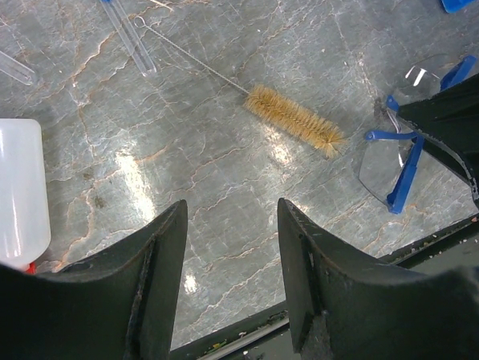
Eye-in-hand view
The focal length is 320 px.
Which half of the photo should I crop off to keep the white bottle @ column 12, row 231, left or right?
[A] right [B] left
[A]
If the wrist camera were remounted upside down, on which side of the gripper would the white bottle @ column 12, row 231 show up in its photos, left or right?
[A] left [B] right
[B]
